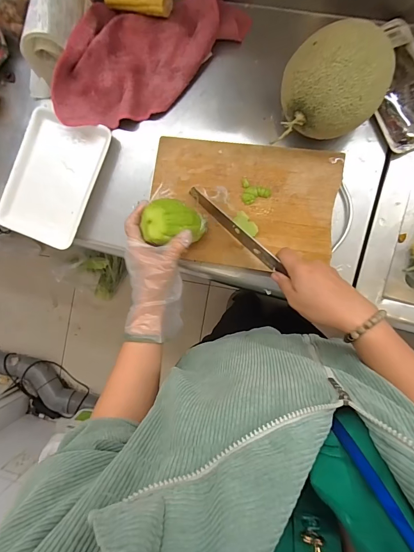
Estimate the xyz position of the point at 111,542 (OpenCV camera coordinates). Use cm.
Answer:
(-4.3, 11.9, 14.4)

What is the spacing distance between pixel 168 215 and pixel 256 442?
0.292 meters

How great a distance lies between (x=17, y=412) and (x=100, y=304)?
57.6 centimetres

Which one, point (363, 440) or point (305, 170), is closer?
point (363, 440)

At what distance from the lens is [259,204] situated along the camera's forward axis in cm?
51.3

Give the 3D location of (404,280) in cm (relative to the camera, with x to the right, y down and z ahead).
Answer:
(31.5, 0.7, 52.9)

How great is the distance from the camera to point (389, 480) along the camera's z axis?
8.61 inches

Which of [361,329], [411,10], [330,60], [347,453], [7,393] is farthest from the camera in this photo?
[7,393]

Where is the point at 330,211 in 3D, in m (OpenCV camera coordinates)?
(0.188, -0.098, 0.498)

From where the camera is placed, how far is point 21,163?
0.552 metres

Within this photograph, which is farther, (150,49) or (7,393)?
(7,393)

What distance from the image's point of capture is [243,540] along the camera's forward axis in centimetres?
17.2

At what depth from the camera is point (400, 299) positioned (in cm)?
53.4

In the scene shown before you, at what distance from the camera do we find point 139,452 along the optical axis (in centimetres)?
26.6

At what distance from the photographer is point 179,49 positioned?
0.529 m

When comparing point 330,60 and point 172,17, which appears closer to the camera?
point 330,60

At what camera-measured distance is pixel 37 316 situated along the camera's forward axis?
4.753 ft

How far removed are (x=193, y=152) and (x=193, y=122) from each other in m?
0.068

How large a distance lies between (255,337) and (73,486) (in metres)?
0.299

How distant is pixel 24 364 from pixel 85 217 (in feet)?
3.548

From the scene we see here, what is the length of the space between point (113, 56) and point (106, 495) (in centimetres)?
61.6

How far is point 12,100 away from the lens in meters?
0.595

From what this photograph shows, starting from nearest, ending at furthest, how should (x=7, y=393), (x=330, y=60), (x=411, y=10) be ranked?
(x=330, y=60) < (x=411, y=10) < (x=7, y=393)
